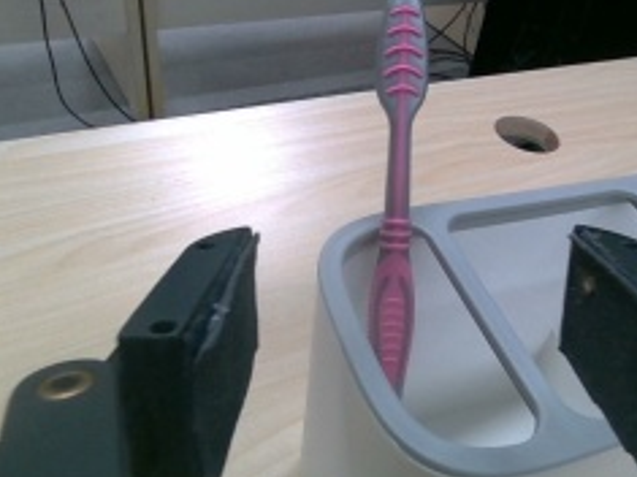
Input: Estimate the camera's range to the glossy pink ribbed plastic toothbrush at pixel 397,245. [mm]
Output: Around 153 mm.
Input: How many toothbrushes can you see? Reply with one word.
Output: One
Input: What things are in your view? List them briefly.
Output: Toothbrush, divided holder, wooden tabletop, cables, gripper fingers
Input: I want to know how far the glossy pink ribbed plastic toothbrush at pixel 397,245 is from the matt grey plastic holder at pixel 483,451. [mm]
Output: Around 58 mm.
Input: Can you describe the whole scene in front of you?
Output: A pink and grey toothbrush stands in a compartment of a white holder with a grey rim, on a pale wooden tabletop. The dark fingers of my gripper are on either side of the view. Some black cables hang in the background behind the table.
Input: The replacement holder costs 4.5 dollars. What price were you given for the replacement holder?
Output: 4.5 dollars
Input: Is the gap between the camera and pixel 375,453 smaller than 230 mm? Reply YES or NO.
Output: YES.
